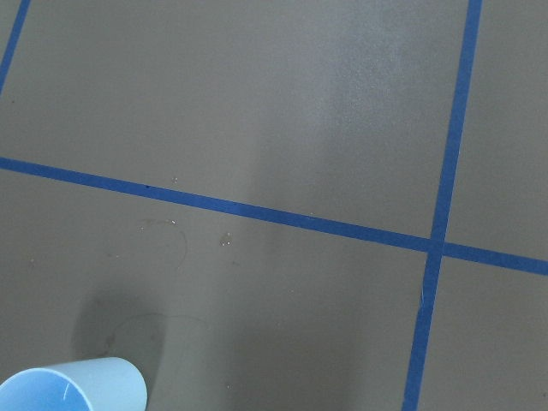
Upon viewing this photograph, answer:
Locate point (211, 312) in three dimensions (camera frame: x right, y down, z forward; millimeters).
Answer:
(-47, 82, 301)

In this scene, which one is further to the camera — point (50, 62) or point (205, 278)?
point (50, 62)

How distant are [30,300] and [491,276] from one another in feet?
1.175

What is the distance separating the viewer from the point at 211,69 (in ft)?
1.086

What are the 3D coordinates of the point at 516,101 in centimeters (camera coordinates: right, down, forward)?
(17.9, -7.6, 29.1)

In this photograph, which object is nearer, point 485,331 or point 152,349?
point 485,331

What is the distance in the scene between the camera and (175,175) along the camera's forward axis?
322mm

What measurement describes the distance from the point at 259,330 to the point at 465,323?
14.6 cm

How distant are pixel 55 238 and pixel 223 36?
0.221 meters

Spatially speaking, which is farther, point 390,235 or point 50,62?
point 50,62

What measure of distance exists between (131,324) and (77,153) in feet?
0.497

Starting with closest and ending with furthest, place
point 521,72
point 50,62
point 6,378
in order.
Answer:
point 521,72
point 6,378
point 50,62

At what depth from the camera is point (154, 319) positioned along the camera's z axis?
307 mm

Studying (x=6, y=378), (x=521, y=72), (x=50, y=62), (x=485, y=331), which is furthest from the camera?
(x=50, y=62)

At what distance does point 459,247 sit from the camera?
0.282 metres

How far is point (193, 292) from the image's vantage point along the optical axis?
0.305 m

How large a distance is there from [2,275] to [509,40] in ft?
1.472

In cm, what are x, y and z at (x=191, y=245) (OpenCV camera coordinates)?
(-6.5, 3.3, 31.1)

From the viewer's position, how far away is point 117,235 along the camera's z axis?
0.322 meters

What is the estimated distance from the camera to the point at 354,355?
282 mm

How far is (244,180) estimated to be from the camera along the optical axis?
0.313 metres

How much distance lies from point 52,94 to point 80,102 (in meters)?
0.029

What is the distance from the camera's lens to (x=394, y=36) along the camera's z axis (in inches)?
12.27
